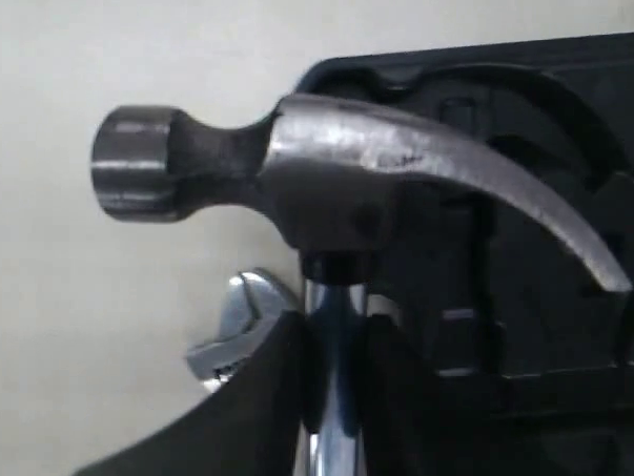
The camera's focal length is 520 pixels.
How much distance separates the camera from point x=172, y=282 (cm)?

22.7 cm

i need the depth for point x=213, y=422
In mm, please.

71 mm

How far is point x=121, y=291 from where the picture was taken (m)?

0.227 m

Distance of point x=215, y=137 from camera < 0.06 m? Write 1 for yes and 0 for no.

0

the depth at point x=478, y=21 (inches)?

8.5 in

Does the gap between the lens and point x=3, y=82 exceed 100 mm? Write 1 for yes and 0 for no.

1

